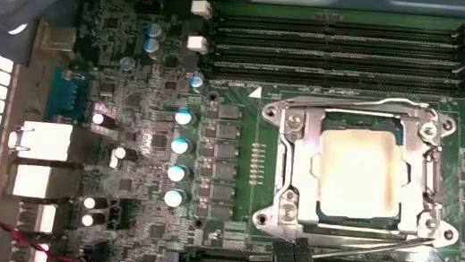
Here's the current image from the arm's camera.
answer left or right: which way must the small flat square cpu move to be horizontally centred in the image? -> Left
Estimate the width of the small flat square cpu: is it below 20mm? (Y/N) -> N
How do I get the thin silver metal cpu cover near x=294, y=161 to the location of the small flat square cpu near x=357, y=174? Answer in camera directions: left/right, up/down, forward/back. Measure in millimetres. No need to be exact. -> 31mm to the right / 6mm down / 4mm back
